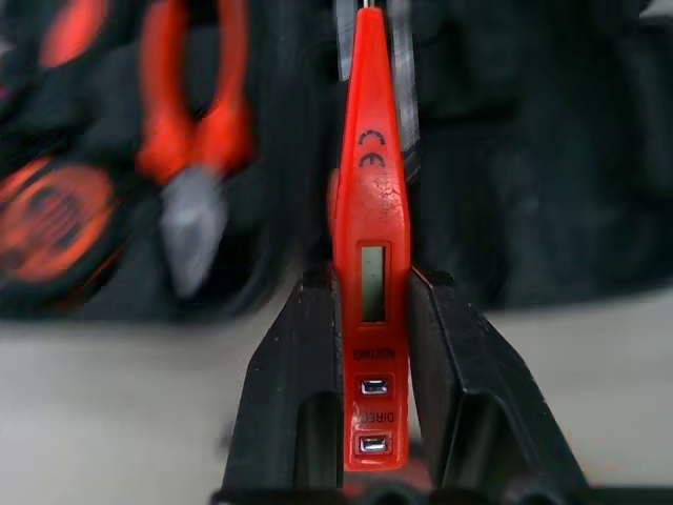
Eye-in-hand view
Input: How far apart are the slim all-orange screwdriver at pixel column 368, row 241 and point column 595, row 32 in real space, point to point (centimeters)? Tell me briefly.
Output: I'd say 15.4 cm.
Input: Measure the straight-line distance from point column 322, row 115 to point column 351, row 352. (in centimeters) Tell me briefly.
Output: It comes to 10.7 cm.
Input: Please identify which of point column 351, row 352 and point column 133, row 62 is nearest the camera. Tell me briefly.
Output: Point column 351, row 352, I think.
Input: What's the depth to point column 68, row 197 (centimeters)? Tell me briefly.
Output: Somewhere near 17.0 cm.
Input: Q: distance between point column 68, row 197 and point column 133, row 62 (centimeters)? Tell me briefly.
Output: It's about 6.6 cm.
